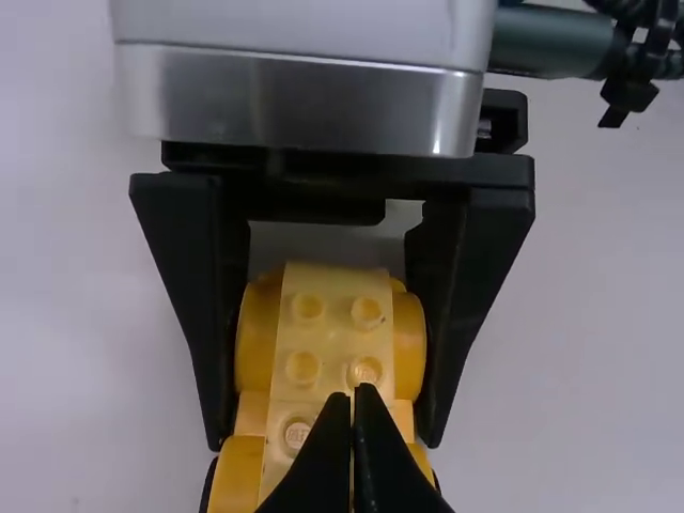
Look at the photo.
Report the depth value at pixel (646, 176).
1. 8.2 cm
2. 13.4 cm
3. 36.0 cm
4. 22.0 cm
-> 4.
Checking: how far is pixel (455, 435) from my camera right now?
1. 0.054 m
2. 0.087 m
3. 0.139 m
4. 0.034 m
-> 3.
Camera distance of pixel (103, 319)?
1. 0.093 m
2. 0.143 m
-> 2.
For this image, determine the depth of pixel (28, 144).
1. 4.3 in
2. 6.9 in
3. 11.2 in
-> 2.
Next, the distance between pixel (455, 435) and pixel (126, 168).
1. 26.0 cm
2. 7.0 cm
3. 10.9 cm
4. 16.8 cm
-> 4.
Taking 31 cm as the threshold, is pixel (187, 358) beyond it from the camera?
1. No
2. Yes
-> 1.
